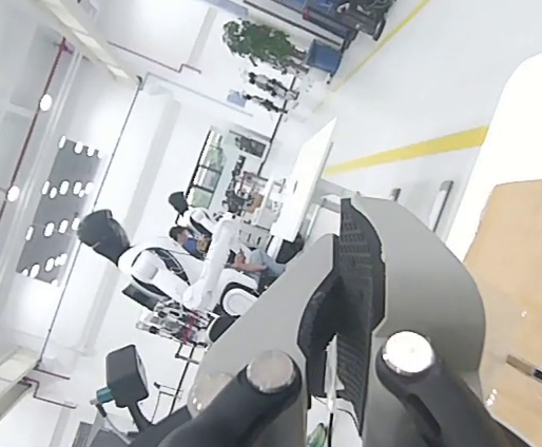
(1) Which of pixel [83, 69] and pixel [476, 175] is at the greater distance from the camera?
A: pixel [476, 175]
B: pixel [83, 69]
Solution: B
(2) Which of pixel [298, 54] and pixel [258, 112] is at the greater distance from the camera?
A: pixel [298, 54]
B: pixel [258, 112]
Solution: B
(3) Which of pixel [406, 54] and pixel [25, 271] is at the greater distance from the camera?
A: pixel [25, 271]
B: pixel [406, 54]
Solution: A
(4) distance from camera to pixel [420, 130]?
A: 1.9 m
B: 1.2 m
C: 2.9 m
D: 0.7 m
Solution: C
(5) How far does pixel [406, 54] sit from pixel [83, 69]?
A: 5.7 m
B: 3.8 m
Solution: A
